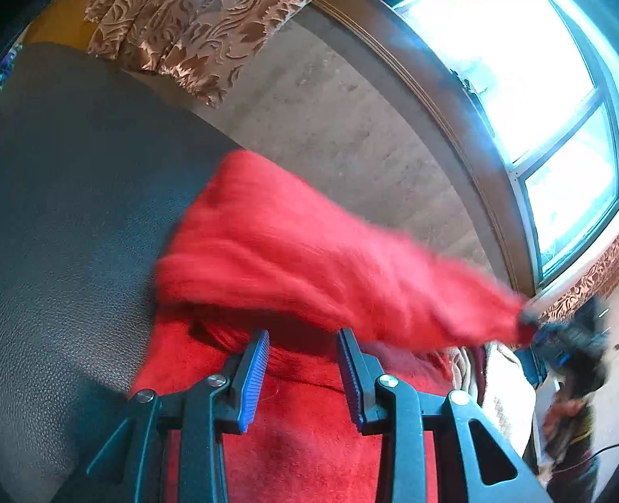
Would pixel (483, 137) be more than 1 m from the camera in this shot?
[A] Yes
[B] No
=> [B] No
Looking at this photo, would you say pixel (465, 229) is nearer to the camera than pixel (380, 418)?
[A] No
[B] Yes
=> [A] No
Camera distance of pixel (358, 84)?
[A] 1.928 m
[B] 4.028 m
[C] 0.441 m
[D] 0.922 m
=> [C] 0.441 m
